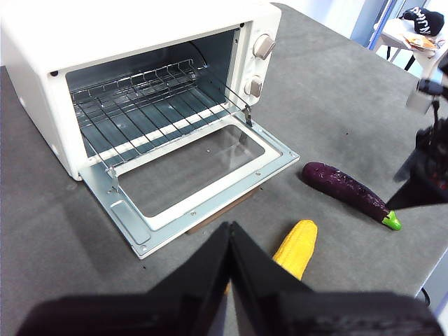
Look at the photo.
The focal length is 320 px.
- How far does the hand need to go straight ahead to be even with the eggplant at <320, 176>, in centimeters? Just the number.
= 37.1
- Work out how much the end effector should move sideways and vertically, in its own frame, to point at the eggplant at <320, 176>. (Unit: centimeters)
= right: 14.7 and down: 12.1
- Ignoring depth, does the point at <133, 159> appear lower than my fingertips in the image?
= no
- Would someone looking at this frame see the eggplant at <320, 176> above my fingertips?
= yes
